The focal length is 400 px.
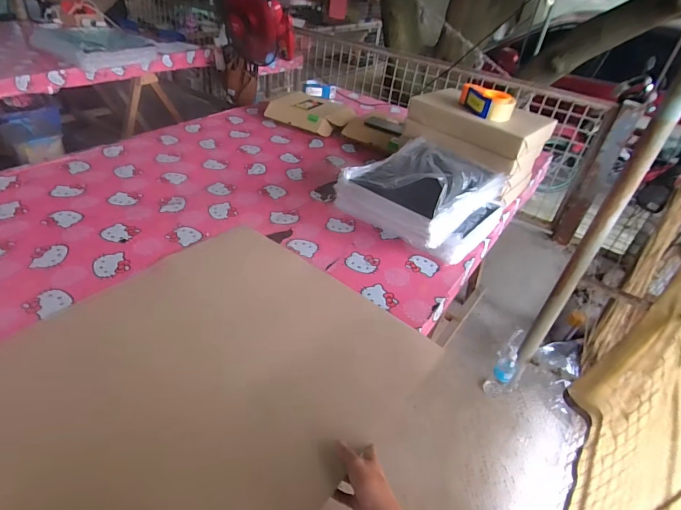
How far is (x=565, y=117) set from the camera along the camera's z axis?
173.6cm

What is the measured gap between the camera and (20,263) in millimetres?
888

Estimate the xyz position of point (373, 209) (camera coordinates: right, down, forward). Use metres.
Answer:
(0.088, -0.123, 1.075)

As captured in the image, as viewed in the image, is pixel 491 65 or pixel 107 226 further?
pixel 491 65

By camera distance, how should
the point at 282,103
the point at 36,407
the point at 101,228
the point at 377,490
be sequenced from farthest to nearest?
the point at 282,103 → the point at 101,228 → the point at 36,407 → the point at 377,490

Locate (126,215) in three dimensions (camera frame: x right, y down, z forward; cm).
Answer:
(-57.7, -10.7, 107.5)

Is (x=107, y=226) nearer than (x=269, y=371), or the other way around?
(x=269, y=371)

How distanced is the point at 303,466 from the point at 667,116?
48.32 inches

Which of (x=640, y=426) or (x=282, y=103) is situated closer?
(x=640, y=426)

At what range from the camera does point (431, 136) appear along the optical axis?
1.295m

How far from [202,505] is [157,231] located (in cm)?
68.5

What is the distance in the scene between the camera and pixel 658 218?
1.611 metres

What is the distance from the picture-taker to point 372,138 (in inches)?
60.32

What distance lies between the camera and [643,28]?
2169 millimetres

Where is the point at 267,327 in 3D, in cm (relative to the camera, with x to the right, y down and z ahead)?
(-13.6, 13.5, 74.5)

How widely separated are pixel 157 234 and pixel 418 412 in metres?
1.204

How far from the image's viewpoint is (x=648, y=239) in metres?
1.651

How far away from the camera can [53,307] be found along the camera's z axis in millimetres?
798

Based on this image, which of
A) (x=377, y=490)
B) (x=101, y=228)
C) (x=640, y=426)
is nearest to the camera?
(x=377, y=490)

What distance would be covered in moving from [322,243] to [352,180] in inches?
7.27

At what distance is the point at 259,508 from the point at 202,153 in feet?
3.899

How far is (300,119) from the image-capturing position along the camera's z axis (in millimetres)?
1637

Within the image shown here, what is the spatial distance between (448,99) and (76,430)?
1.334m
